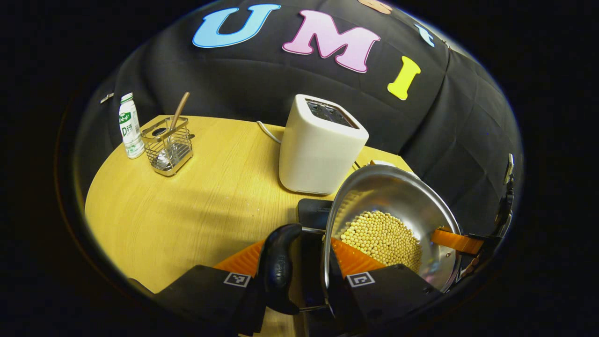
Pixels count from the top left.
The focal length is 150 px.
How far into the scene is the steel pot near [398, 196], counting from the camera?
~8.7 inches
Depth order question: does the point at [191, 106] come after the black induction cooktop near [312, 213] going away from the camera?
Yes
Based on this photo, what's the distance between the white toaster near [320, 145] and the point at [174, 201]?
~11.1 inches
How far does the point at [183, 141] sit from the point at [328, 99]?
~22.1 inches
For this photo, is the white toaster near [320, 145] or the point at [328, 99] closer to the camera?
The white toaster near [320, 145]
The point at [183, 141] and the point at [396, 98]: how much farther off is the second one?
~11.9 inches
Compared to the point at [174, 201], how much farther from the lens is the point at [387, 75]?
~10.2 inches
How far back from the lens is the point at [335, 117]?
~10.3 inches
